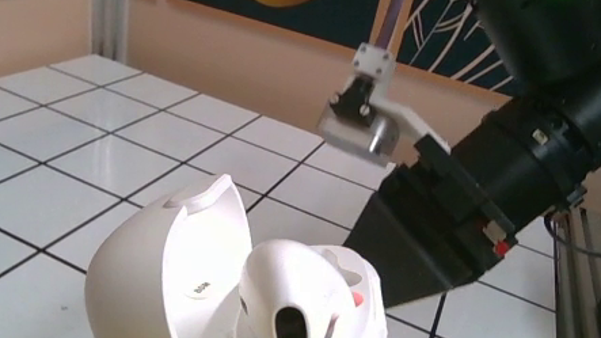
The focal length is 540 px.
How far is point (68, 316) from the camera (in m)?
0.368
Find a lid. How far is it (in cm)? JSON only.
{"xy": [162, 299], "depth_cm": 6.0}
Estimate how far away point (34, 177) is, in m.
0.505
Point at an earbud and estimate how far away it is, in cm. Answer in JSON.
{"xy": [295, 297], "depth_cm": 6.0}
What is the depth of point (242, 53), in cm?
79.5
